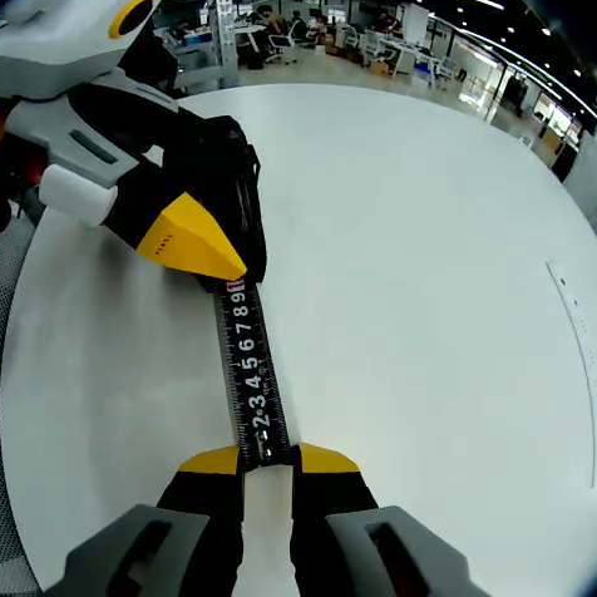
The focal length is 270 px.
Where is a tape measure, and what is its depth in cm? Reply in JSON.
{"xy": [256, 408], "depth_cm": 11.0}
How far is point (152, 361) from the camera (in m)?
0.15
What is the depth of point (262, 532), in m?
0.11
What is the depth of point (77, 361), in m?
0.15
